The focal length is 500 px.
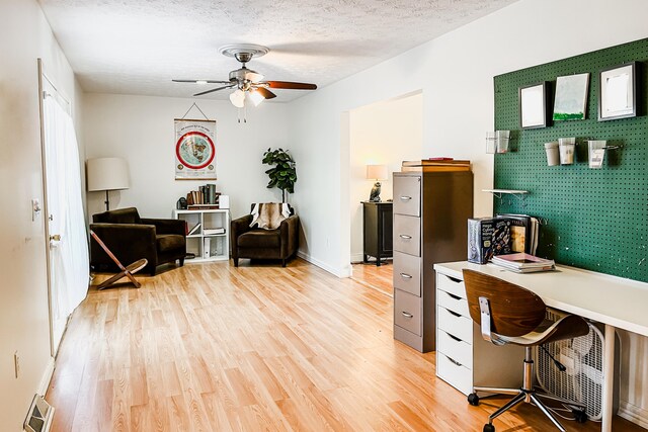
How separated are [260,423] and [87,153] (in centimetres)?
573

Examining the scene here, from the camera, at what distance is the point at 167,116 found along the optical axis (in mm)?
7453

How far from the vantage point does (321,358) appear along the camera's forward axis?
3.49 meters

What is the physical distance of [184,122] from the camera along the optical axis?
7.56 metres

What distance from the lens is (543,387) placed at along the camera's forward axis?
2.98m

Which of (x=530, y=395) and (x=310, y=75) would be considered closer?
(x=530, y=395)

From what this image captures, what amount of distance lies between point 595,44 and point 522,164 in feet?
2.70

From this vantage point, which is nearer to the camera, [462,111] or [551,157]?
[551,157]

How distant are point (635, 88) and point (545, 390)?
1.76 meters

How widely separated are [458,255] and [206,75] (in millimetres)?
3687

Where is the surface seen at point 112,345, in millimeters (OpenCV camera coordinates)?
(-1611, 989, 3791)

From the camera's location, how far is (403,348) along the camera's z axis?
3693mm

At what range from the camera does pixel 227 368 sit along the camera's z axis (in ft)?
10.9

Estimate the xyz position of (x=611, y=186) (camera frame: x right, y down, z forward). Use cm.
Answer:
(154, -16, 266)

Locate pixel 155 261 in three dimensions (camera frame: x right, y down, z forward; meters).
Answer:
(-2.14, 0.58, 6.32)

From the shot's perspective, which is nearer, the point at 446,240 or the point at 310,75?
the point at 446,240

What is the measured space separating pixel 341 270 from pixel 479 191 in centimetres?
285

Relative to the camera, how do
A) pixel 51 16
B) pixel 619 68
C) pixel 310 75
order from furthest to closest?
pixel 310 75 → pixel 51 16 → pixel 619 68

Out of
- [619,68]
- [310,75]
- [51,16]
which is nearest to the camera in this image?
[619,68]

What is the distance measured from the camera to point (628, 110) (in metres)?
2.51

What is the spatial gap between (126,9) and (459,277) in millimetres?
2846

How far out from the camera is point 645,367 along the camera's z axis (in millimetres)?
2516

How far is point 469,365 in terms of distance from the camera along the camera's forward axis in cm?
286
